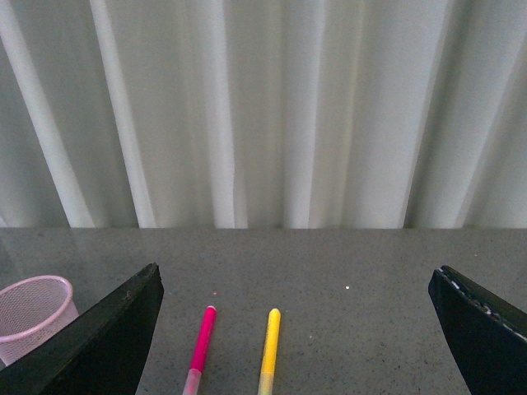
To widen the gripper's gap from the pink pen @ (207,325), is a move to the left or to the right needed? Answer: right
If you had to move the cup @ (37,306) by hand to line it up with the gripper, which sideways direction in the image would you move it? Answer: right
